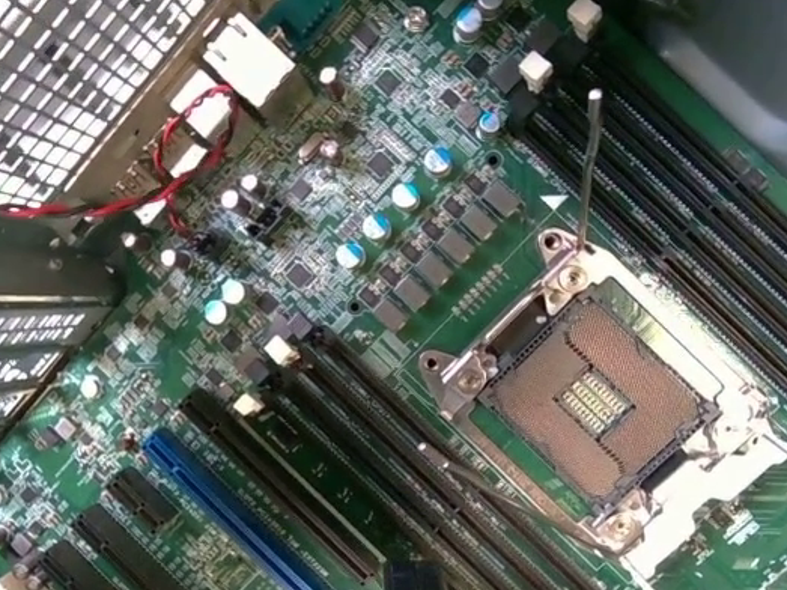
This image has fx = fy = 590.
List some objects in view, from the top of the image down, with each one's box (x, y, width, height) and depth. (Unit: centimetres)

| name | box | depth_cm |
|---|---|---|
| cylindrical capacitor | [453, 6, 30, 38] | 18.5 |
| cylindrical capacitor | [319, 66, 27, 36] | 18.7 |
| cylindrical capacitor | [476, 110, 27, 30] | 18.6 |
| cylindrical capacitor | [319, 138, 26, 29] | 19.0 |
| cylindrical capacitor | [423, 146, 30, 33] | 18.9 |
| cylindrical capacitor | [239, 173, 29, 29] | 19.4 |
| cylindrical capacitor | [391, 182, 29, 30] | 19.2 |
| cylindrical capacitor | [361, 214, 32, 28] | 19.4 |
| cylindrical capacitor | [122, 232, 31, 22] | 20.3 |
| cylindrical capacitor | [336, 241, 30, 30] | 19.5 |
| cylindrical capacitor | [160, 248, 34, 23] | 19.9 |
| black memory slot | [181, 388, 200, 193] | 20.2 |
| black expansion slot | [105, 467, 74, 66] | 21.0 |

